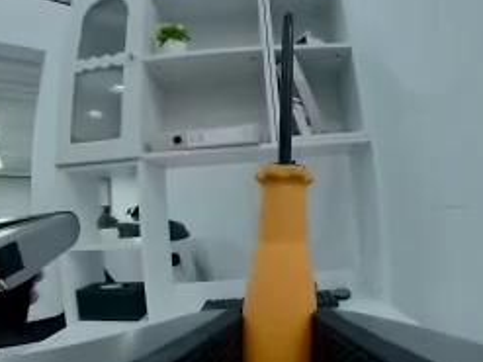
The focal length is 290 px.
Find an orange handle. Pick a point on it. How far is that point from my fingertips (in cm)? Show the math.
Where the fingertips would meet: at (266, 302), depth ≈ 10.7 cm
Orange handle: at (278, 312), depth ≈ 9.8 cm
Ahead = object depth - fingertip depth = 9.8 - 10.7 = -0.9 cm
Right of the fingertips ≈ 0.5 cm
Down from the fingertips ≈ 0.0 cm
Distance = √(ahead² + right² + down²) = √((-0.9)² + 0.5² + 0.0²) = 1.0 cm
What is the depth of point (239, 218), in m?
1.69
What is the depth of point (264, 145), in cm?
86.6
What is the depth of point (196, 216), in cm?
197.6
